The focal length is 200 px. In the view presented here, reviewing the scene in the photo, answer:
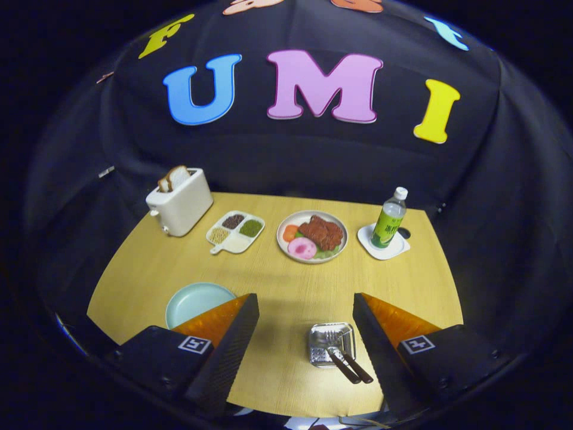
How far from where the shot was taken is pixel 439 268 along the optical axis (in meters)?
0.400

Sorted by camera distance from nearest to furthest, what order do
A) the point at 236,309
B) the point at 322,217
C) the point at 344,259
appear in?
the point at 236,309, the point at 344,259, the point at 322,217

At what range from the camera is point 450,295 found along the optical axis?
1.058 feet

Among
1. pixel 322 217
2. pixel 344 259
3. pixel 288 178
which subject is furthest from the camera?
pixel 288 178

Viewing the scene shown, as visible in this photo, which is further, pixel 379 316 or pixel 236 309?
pixel 236 309

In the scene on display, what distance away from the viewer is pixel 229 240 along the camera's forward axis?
56.3cm

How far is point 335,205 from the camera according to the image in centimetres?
68.3

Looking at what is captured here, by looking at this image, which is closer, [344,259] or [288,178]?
[344,259]

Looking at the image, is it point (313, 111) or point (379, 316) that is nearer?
point (379, 316)

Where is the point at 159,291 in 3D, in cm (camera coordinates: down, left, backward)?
(23.5, 36.6, -42.4)

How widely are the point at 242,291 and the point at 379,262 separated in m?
0.358

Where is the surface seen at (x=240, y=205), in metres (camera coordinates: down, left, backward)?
(-0.040, 0.175, -0.722)

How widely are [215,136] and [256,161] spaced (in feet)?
0.632

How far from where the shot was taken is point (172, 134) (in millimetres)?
620

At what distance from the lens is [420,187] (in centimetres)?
65.2

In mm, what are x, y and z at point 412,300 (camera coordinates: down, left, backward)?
(231, -291, -349)

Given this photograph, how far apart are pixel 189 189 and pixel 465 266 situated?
3.852ft

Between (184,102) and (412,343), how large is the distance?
0.830 metres

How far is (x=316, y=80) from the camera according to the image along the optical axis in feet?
1.436

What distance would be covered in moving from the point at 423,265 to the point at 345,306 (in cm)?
25.8

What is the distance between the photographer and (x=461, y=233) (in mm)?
614

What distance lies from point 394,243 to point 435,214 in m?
0.488

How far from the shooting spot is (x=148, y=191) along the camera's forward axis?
86.7 cm
